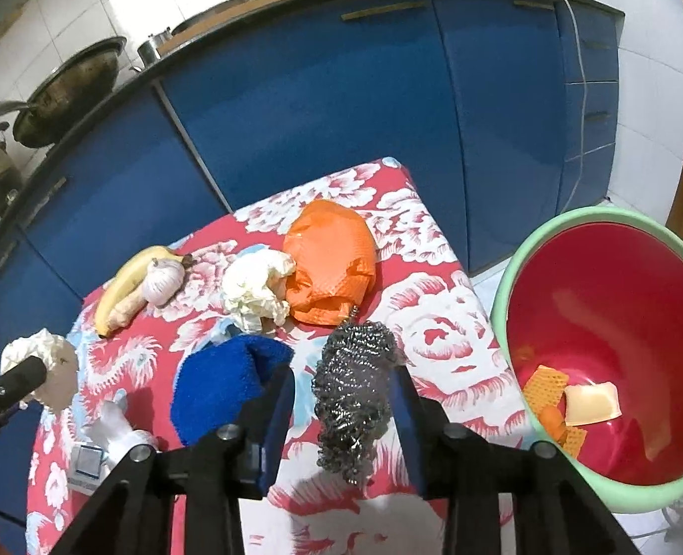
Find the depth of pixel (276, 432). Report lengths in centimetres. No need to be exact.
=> Pixel (276, 432) sits about 9 centimetres away.
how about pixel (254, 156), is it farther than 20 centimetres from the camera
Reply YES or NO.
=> YES
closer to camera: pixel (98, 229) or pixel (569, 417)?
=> Pixel (569, 417).
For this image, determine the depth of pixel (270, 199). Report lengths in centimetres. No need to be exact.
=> Estimated at 37 centimetres.
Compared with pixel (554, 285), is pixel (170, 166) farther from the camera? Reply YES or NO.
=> YES
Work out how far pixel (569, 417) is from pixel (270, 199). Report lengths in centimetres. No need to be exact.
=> That's roughly 48 centimetres.
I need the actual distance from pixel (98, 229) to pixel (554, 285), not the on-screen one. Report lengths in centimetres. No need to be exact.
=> The distance is about 67 centimetres.
